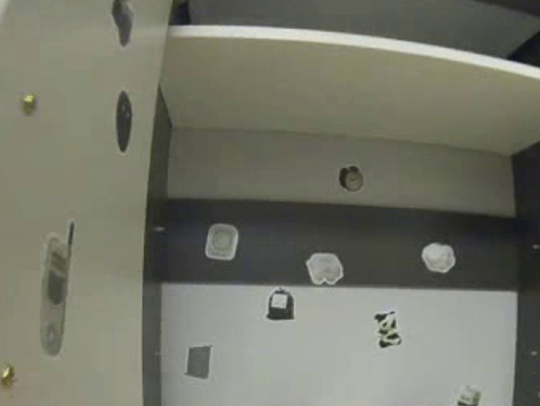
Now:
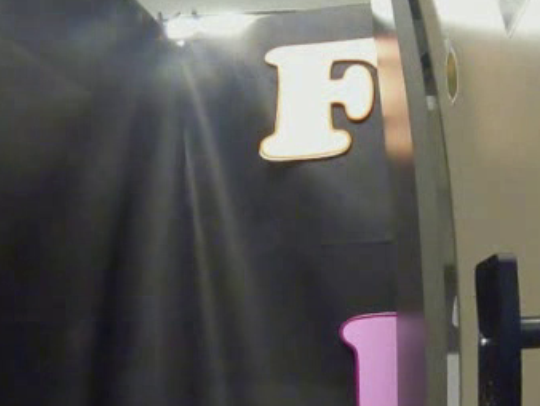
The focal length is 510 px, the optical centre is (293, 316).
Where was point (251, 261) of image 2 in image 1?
hidden
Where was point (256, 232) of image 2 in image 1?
hidden
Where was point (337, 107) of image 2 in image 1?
hidden
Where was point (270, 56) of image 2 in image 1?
hidden
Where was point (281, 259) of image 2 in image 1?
hidden
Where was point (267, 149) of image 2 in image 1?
hidden
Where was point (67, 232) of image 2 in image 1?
out of view
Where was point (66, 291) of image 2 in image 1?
out of view
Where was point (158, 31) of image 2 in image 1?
out of view
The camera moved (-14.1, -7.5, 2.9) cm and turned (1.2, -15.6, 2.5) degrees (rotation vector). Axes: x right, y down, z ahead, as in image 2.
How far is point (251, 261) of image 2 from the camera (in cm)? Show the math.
Same point in image 1: hidden, so can't triangulate
Depth by eye: about 88.4 cm
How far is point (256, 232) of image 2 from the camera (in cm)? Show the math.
Same point in image 1: hidden, so can't triangulate
Depth by eye: about 88.1 cm
